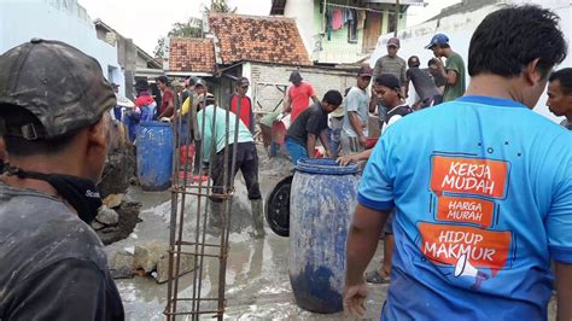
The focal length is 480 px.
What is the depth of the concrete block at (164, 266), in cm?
427.0
